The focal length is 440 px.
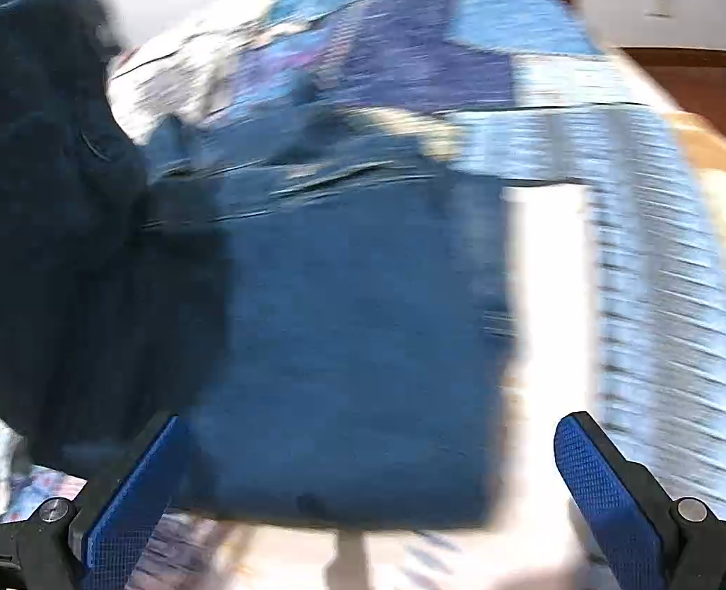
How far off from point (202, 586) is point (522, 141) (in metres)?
0.33

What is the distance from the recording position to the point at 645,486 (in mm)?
69

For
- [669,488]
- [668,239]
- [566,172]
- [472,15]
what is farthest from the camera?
[472,15]

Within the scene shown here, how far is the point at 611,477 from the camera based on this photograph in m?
0.07

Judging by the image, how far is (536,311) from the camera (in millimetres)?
196

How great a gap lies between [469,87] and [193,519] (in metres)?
0.43

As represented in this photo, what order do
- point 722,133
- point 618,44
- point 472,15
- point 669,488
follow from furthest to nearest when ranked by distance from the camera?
point 618,44 > point 722,133 > point 472,15 > point 669,488

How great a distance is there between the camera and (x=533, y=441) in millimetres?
162

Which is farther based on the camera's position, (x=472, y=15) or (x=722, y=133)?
(x=722, y=133)

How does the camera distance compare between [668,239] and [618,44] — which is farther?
[618,44]

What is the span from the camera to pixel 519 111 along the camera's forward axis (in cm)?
32.0

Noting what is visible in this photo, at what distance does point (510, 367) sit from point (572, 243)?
0.266 ft

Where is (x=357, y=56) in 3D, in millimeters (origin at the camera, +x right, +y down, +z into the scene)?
(-7, -256, 419)

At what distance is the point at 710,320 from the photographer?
162mm

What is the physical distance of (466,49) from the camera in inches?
17.27

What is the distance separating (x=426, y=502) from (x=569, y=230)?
0.526ft

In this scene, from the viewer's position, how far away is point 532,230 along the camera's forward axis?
226 mm

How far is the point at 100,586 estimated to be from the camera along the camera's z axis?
55 millimetres

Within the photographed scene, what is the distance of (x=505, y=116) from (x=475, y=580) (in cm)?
32.0

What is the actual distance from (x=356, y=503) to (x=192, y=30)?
705 millimetres

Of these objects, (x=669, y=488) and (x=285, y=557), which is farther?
(x=285, y=557)

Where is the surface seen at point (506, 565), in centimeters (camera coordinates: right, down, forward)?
(5.4, 10.2, 13.5)

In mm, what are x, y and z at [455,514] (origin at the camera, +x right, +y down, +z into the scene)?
(35, 83, 147)
